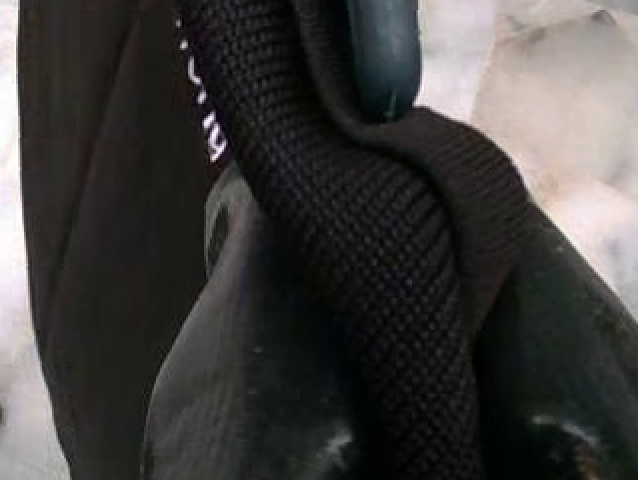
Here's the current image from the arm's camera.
the spot at pixel (595, 149) distance to camera (millimetres):
1064
the spot at pixel (309, 51) depth from viewpoint (millimetres):
64
true distance the spot at pixel (247, 37) to the spot at pixel (273, 177) (millimetres):
12
the spot at pixel (247, 37) z distance from camera (millimetres):
65
straight-line distance the spot at pixel (583, 9) to the spot at pixel (595, 149) (millimetres):
250
the spot at pixel (275, 59) range from camera (millimetres):
64
the spot at pixel (567, 179) depth (millimetres):
1030
the spot at pixel (567, 179) ↔ the spot at pixel (275, 59) distance (millimetres):
1018
